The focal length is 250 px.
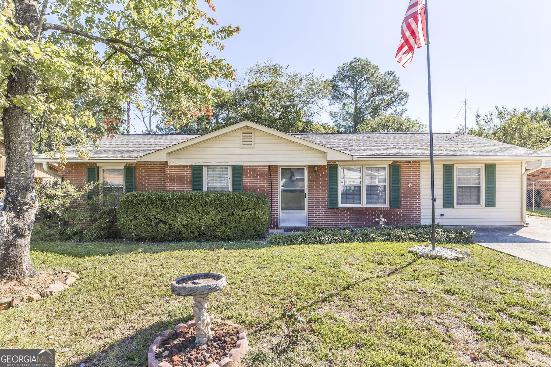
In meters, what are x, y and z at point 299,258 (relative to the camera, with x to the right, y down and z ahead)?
(0.53, 1.68, 5.68)

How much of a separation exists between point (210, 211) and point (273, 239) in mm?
2059

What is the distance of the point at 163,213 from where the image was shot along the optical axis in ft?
24.9

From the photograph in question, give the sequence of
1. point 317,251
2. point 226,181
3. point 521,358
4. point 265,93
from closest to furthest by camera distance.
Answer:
point 521,358 → point 317,251 → point 226,181 → point 265,93

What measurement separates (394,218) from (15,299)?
31.8 feet

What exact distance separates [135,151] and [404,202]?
10.2 metres

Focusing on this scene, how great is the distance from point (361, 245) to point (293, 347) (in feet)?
15.2

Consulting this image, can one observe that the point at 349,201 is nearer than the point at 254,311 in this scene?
No

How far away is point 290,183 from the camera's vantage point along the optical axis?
9.14 meters

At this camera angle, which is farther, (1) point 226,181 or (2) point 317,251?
(1) point 226,181

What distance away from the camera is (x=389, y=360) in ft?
8.30

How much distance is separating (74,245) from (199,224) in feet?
11.0

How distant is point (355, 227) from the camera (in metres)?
8.98

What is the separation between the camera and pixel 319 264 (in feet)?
17.3

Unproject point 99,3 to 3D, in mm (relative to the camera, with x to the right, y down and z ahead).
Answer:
(-4001, -4102, 5797)

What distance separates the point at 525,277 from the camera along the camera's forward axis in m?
4.56

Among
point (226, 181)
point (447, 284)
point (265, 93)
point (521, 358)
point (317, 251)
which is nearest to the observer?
point (521, 358)

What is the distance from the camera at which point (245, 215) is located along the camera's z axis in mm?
7691

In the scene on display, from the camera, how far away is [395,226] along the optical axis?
8969mm

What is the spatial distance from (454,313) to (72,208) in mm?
10078

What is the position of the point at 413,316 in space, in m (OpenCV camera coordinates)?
(1.81, 1.75, 3.35)

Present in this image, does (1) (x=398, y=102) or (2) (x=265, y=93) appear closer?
(2) (x=265, y=93)

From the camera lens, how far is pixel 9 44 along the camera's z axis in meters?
3.11
